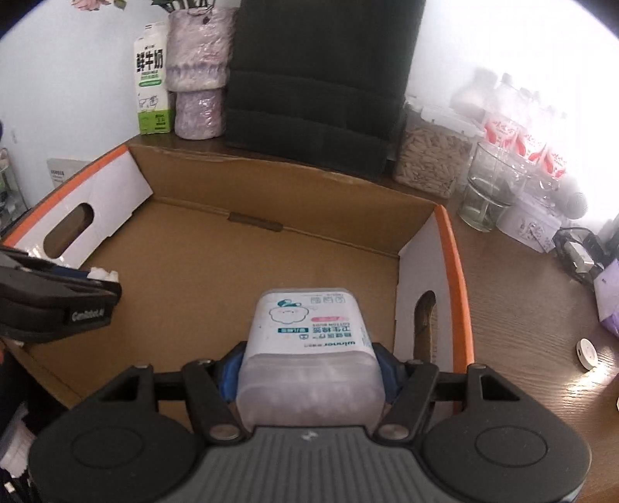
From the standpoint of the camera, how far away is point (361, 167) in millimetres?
389

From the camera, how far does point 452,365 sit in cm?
13.3

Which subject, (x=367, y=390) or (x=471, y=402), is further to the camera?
(x=367, y=390)

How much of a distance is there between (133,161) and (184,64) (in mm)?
212

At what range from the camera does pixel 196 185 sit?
0.886 ft

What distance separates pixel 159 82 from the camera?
14.97 inches

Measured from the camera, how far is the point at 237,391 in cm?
10.1

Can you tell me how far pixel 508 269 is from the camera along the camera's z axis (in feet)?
0.992

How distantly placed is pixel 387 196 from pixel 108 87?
778 mm

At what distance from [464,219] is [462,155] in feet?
0.301

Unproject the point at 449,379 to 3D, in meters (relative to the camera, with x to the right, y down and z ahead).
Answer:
(0.047, 0.034, 0.086)

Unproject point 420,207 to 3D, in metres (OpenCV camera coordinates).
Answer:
(0.095, -0.062, 0.230)

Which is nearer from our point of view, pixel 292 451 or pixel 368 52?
pixel 292 451

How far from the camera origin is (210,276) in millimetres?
231

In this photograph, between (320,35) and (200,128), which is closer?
(320,35)

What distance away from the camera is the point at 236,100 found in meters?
0.368

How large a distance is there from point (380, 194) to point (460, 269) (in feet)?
0.322
